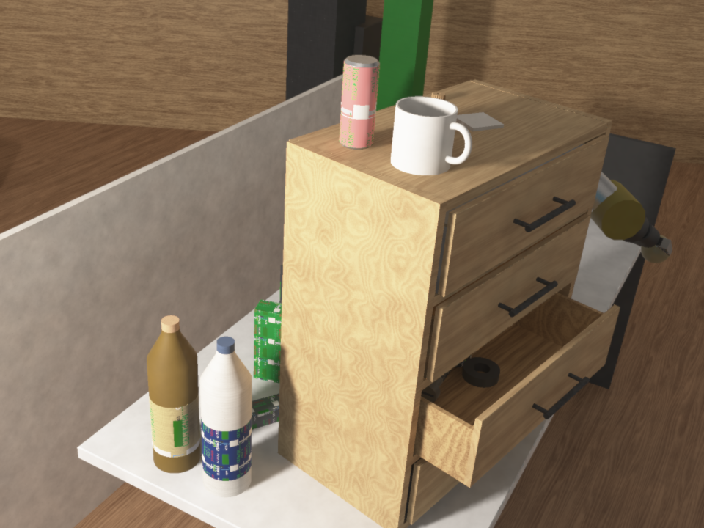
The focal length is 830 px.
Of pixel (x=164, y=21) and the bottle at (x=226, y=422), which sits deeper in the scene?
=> pixel (x=164, y=21)
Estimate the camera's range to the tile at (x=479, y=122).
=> approx. 4.6ft
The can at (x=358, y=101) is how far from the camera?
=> approx. 4.0ft
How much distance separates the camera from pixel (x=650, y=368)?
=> approx. 9.7ft
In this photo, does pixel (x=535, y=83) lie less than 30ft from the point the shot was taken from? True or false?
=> true
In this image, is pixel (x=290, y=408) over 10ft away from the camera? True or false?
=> false
